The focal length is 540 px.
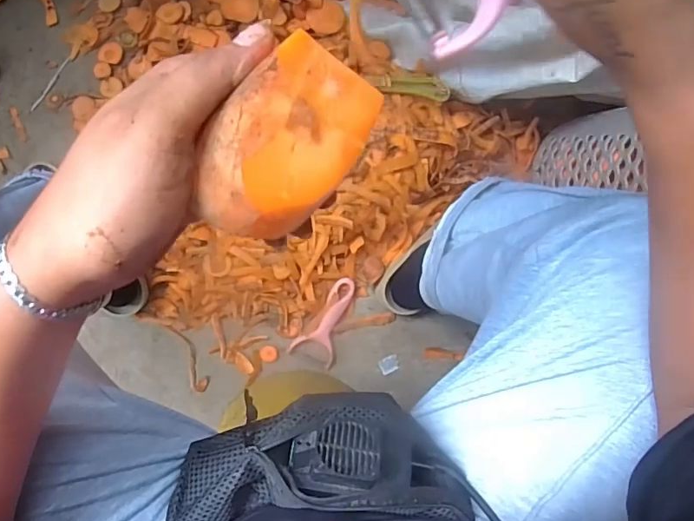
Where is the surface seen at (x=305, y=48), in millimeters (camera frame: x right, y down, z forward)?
(-12, -71, 168)

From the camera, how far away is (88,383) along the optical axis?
13.24 inches

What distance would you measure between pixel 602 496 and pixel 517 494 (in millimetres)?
65

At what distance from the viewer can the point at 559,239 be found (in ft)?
1.29

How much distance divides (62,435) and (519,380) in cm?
31.3

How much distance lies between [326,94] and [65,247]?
0.10 metres

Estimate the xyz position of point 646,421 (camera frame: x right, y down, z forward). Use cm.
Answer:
(20.7, 9.7, 30.9)

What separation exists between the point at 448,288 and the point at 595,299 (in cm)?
26.3

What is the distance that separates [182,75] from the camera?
0.16m

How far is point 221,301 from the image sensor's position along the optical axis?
71.5cm

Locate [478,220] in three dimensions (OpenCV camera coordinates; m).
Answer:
(0.152, -0.049, 0.604)

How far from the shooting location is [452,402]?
0.39 meters

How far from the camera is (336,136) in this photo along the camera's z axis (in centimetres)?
18.0

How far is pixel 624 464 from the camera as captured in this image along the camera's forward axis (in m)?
0.31

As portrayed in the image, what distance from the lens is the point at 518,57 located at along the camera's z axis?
0.59 metres

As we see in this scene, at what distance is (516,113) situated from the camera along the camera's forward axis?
0.72m

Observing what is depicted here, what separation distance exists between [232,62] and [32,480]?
0.27 m
